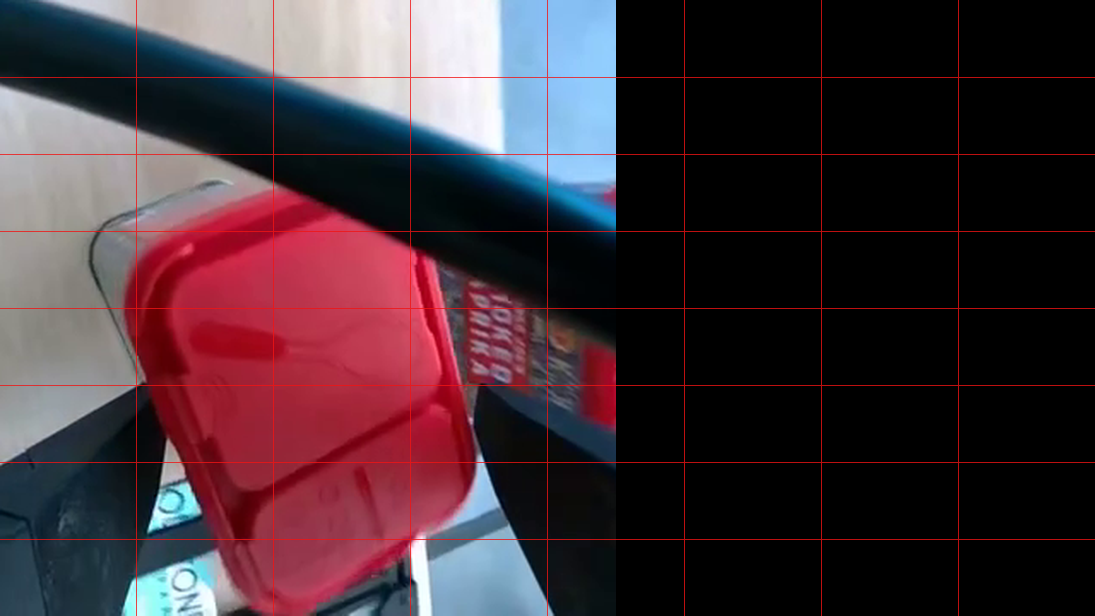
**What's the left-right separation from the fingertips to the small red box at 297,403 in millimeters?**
Roughly 6 millimetres to the left.

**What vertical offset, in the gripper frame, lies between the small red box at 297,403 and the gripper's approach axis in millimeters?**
Nudge it 10 millimetres up.

